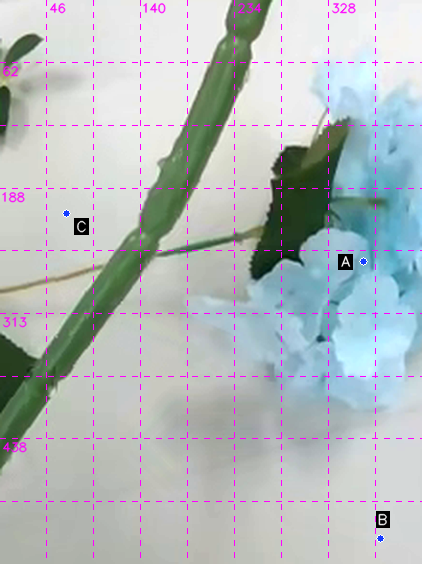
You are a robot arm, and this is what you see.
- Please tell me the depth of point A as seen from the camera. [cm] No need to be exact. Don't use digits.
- thirty-six centimetres
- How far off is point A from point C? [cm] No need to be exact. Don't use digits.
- twenty-two centimetres
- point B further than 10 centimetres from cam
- yes
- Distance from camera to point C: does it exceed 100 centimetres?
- no
